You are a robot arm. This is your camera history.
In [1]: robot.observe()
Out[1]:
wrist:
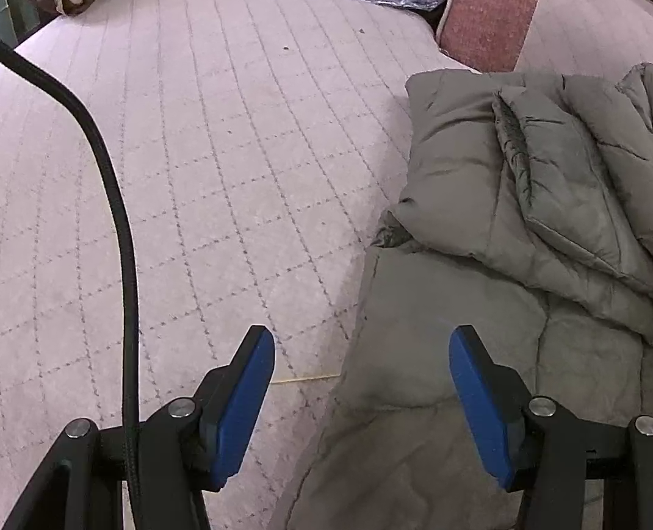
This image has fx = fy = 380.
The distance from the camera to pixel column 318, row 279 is 0.214 m.
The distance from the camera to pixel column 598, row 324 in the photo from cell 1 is 0.184 m.
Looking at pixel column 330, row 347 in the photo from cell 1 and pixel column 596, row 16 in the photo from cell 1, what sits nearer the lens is pixel column 330, row 347 in the photo from cell 1.
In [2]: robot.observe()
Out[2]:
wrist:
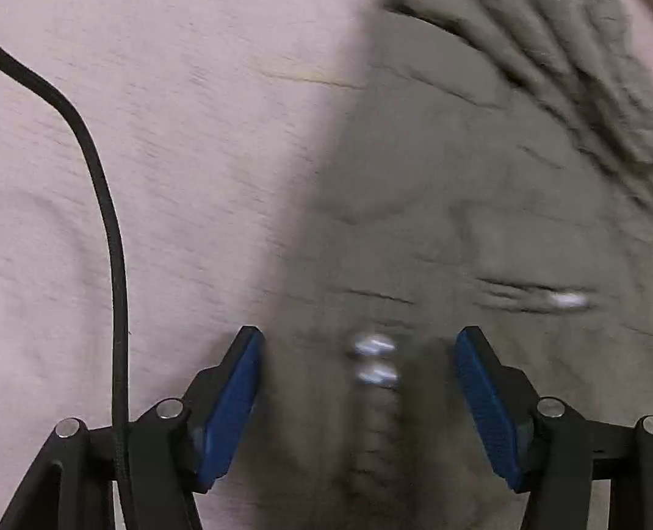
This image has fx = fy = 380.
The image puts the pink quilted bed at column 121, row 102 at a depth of 0.129 m.
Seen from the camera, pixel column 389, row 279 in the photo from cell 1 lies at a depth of 0.182 m.
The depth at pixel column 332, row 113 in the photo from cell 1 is 0.292 m.
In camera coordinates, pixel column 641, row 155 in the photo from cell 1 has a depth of 0.157 m.
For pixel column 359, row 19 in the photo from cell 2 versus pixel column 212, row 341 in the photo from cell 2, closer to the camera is pixel column 212, row 341 in the photo from cell 2.
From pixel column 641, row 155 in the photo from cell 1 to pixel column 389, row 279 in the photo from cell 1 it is 0.171 m.
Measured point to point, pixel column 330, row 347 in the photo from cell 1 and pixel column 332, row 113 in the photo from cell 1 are 0.194 m apart.
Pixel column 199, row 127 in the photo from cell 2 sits 0.142 m from the camera.
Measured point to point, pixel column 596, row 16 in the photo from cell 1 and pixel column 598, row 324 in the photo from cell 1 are 0.415 m apart.
